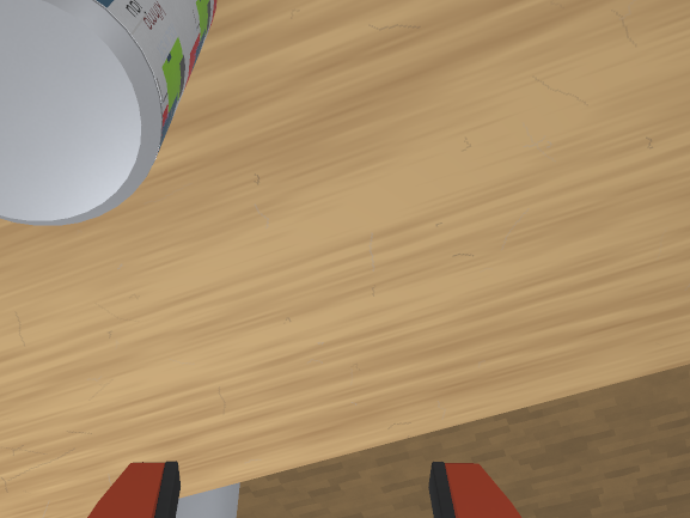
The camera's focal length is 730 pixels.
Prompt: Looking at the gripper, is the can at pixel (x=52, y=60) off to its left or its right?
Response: Left, judging by the image.

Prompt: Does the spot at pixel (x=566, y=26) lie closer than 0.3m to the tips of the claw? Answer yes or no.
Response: Yes.

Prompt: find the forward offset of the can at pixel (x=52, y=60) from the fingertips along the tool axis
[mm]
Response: 60mm or so.

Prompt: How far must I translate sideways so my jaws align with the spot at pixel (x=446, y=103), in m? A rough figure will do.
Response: Something like 0.06m to the right.

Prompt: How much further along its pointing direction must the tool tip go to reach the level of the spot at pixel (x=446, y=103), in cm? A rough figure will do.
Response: The spot at pixel (x=446, y=103): 18cm.

